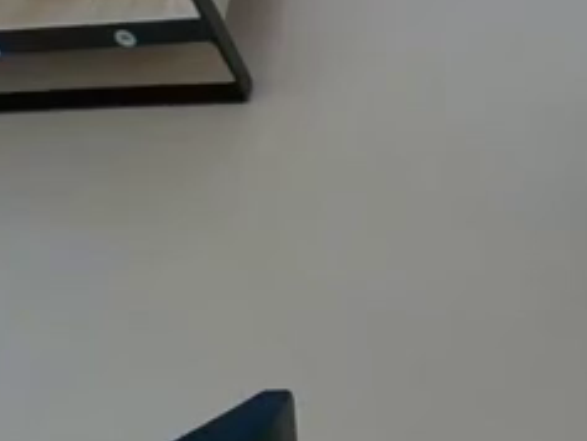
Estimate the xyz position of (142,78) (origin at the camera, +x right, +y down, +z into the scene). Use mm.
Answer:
(-61, -60, 366)

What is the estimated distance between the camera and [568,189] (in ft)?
0.92

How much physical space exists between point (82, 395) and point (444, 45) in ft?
0.64

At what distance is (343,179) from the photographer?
31.1cm

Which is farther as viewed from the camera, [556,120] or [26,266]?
[26,266]

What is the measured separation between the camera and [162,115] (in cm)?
35.7

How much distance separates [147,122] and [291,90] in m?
0.06

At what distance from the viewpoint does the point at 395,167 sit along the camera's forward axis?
307 mm

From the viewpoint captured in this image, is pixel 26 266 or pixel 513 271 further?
pixel 26 266

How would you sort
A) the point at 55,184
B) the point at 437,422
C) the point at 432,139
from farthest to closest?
the point at 55,184 → the point at 432,139 → the point at 437,422

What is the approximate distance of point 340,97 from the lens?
0.33 meters

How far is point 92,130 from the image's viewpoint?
1.191 feet

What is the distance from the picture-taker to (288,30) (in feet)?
1.19

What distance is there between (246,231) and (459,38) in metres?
0.12

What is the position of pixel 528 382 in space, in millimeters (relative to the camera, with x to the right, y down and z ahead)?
(75, 52, 247)

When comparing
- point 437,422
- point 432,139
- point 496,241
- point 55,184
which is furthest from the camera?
point 55,184

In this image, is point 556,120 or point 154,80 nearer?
point 556,120

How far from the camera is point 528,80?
311 millimetres

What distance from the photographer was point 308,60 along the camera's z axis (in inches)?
13.75

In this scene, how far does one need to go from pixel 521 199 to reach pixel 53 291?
17.8 cm

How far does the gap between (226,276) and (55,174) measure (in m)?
0.10

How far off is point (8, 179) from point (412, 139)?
16.8cm

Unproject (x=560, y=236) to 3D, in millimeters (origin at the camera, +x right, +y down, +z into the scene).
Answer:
(94, 5, 271)
